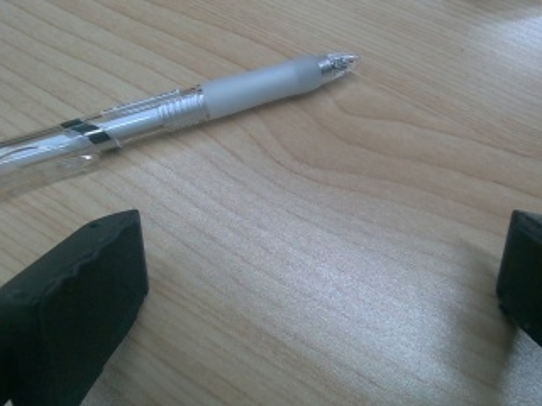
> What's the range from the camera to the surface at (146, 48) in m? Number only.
0.141
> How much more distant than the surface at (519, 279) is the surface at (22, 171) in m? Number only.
0.037
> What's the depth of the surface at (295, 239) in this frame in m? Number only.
0.104
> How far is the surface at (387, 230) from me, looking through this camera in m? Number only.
0.104
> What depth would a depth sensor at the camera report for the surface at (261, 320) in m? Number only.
0.095
